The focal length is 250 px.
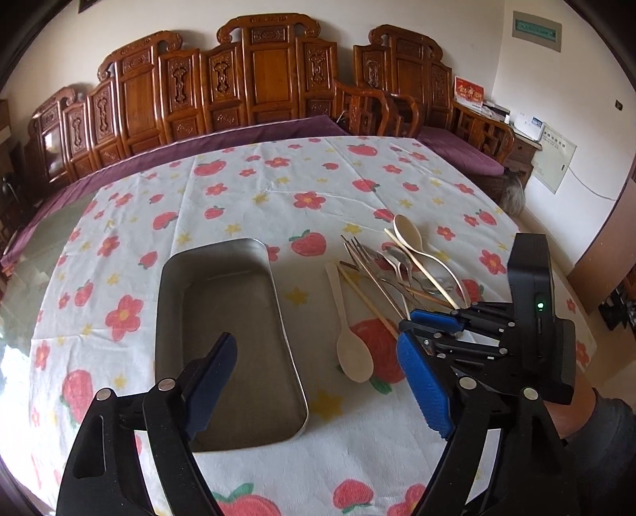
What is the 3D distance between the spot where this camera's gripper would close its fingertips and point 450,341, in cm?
12.6

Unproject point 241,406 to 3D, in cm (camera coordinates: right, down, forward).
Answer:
(-7.2, 12.9, 19.7)

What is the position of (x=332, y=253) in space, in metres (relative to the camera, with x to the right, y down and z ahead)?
(0.020, -0.023, 0.330)

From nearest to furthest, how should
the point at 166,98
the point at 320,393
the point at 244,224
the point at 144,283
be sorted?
1. the point at 320,393
2. the point at 144,283
3. the point at 244,224
4. the point at 166,98

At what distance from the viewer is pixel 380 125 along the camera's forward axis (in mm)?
805

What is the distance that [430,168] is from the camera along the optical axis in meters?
0.540

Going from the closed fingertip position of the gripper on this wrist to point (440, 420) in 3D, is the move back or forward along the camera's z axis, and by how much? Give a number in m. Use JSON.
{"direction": "back", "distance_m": 0.067}

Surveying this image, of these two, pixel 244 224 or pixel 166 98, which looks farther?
pixel 166 98

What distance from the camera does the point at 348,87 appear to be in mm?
876

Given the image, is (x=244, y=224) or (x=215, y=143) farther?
(x=215, y=143)

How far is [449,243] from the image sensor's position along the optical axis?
1.167 ft

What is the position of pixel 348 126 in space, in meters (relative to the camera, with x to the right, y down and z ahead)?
(0.144, -0.669, 0.988)

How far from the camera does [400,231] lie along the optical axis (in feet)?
1.076

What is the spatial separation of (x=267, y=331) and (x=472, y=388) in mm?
216

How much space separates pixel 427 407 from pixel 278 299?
22.1 centimetres

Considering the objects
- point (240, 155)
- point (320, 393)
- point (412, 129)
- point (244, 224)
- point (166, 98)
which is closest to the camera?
point (320, 393)

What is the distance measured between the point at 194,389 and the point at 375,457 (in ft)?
0.620

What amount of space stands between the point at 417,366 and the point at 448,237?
13.42 inches

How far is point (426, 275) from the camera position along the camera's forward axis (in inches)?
11.22

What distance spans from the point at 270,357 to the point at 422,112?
0.911 m

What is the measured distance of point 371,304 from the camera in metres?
0.275

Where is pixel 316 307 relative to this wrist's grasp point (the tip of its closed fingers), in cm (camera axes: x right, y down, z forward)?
(-0.1, 0.8, 14.3)

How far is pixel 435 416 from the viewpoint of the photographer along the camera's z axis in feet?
0.221

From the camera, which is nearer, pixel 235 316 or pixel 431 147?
pixel 235 316

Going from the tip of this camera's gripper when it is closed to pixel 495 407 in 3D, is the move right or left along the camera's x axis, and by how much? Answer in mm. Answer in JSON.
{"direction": "right", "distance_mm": 62}

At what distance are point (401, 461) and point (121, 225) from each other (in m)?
0.576

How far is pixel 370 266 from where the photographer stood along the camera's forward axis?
1.038 ft
